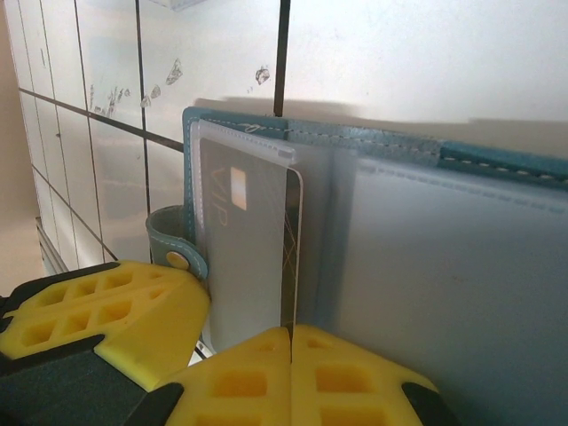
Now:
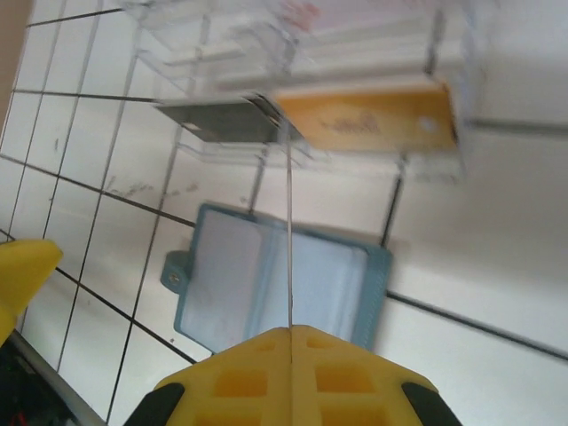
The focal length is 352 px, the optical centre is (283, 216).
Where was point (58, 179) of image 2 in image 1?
[56, 106]
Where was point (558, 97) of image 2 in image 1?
out of view
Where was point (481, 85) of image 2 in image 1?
out of view
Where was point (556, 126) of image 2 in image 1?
out of view
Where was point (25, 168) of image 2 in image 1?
[35, 99]
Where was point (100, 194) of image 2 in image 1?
[88, 118]
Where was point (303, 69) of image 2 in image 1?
out of view
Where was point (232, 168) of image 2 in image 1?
[227, 1]
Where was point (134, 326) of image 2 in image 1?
hidden
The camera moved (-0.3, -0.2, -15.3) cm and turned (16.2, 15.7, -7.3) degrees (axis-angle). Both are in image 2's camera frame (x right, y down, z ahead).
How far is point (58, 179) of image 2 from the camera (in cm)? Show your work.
Match in image 1: (56, 106)
Lens distortion: small
With the camera's turn undone = (56, 106) rotated by (-16.2, -15.7, 7.3) degrees = (-77, 156)
Shift in x = -77 - 58 = -135 px
Pixels from centre = -77 - 283 = -360 px
Depth = (focal length * move right - pixels from centre * move ahead) / shift = (352 * (-0.3) - (-360) * (-15.3)) / (-135) = (-105.6 - 5508) / (-135) = -5613.6 / (-135) = 41.6 cm
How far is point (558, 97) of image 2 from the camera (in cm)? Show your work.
Match in image 1: out of view, so can't triangulate
Depth by eye: about 16.4 cm
